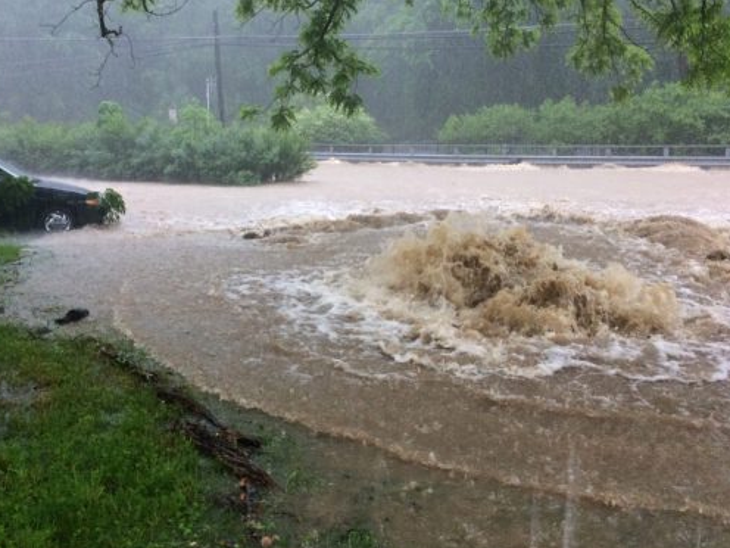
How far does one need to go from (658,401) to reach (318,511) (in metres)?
3.57

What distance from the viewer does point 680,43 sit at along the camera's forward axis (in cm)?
853

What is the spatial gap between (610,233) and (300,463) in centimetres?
1257

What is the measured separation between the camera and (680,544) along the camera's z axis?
4172 mm

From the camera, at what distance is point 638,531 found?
429 centimetres

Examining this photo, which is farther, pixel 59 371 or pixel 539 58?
pixel 539 58

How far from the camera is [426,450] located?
17.3 feet

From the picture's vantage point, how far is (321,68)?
962 centimetres

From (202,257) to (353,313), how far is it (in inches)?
174

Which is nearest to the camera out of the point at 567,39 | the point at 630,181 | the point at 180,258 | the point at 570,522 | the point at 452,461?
the point at 570,522

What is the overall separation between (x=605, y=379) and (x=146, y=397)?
4088 mm

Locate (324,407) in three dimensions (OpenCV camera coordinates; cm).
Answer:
(-32, 103, 608)

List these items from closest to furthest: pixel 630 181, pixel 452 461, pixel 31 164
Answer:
pixel 452 461 → pixel 630 181 → pixel 31 164

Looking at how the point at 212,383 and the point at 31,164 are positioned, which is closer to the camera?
the point at 212,383

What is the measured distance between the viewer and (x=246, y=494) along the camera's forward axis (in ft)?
14.0

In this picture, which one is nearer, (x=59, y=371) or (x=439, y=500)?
(x=439, y=500)

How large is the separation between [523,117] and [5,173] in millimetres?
31812

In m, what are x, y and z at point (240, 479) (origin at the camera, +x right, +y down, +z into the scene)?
(-0.71, 1.16, 4.43)

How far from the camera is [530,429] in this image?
5821 mm

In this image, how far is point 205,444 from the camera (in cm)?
481

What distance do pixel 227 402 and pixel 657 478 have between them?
3092 mm

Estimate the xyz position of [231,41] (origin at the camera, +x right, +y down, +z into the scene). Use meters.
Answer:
(-10.30, -17.92, 59.59)

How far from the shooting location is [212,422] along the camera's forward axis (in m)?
5.38
